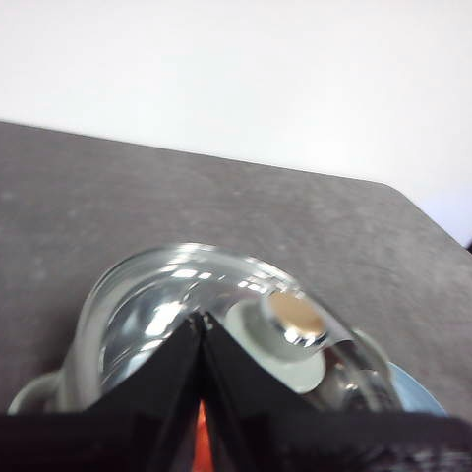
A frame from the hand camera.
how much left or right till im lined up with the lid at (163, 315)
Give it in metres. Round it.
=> 0.03 metres to the left
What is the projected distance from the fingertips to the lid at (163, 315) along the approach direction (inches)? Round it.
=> 8 inches
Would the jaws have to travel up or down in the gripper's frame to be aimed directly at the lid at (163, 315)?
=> down
